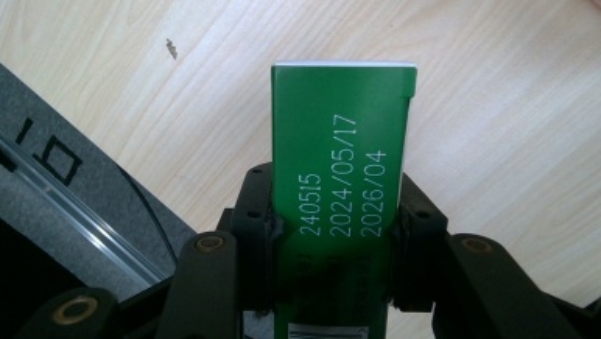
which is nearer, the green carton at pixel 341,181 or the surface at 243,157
The green carton at pixel 341,181
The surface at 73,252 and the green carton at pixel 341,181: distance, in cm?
129.4 centimetres
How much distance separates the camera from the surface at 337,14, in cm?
24.3 centimetres
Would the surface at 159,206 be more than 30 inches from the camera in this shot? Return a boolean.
True
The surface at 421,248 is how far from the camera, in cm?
8.0 centimetres
